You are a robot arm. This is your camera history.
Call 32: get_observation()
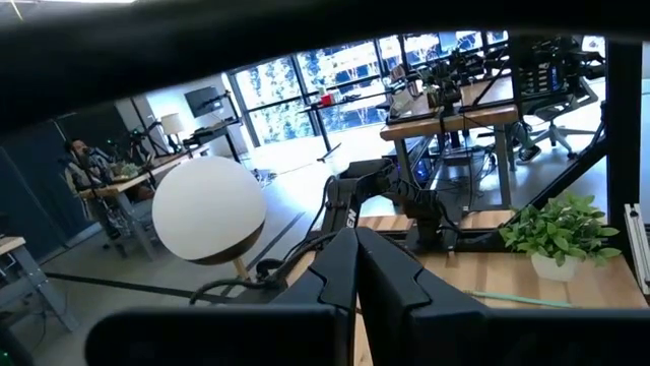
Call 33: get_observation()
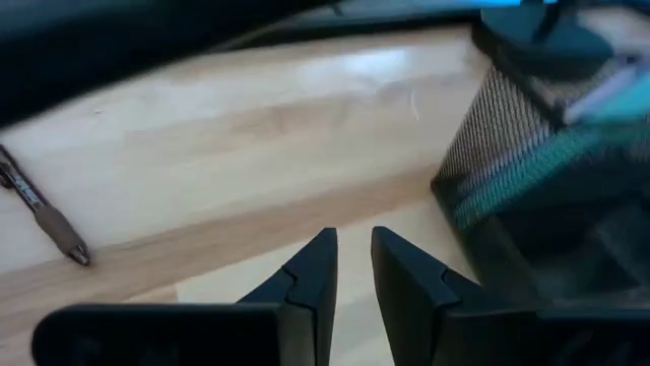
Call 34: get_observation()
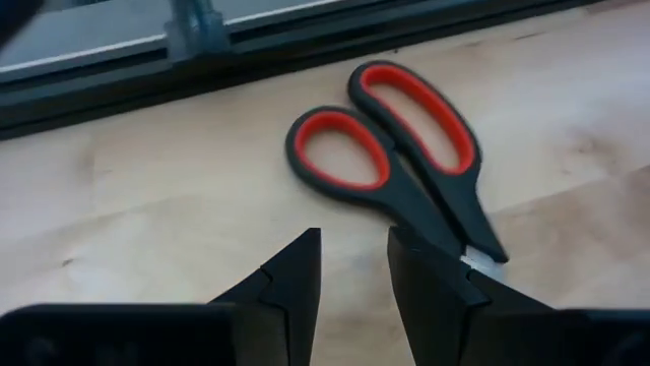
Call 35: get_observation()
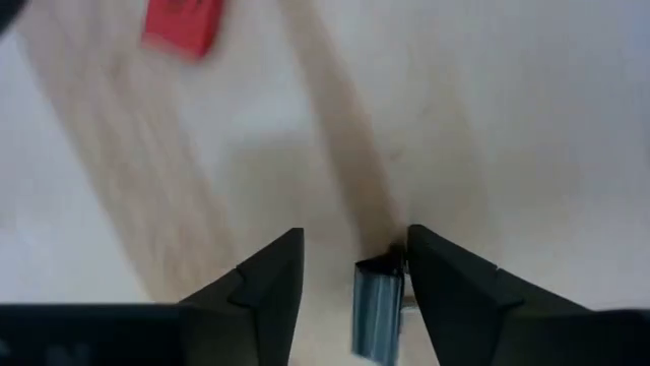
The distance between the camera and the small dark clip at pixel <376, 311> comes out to 10 cm.
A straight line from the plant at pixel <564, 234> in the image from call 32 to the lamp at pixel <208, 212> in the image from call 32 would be 60 cm long.
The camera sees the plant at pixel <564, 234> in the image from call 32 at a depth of 54 cm.
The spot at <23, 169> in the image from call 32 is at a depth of 385 cm.
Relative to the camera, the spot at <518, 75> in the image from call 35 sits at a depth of 8 cm.
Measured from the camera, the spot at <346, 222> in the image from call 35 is 10 cm away.
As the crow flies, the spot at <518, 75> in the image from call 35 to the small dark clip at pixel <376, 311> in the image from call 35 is 8 cm.
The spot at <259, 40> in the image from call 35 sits 9 cm from the camera.
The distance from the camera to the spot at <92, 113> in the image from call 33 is 24 cm.
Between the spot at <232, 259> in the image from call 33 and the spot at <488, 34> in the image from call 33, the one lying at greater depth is the spot at <488, 34> in the image from call 33.
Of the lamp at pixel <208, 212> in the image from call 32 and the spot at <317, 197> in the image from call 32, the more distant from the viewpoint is the spot at <317, 197> in the image from call 32.
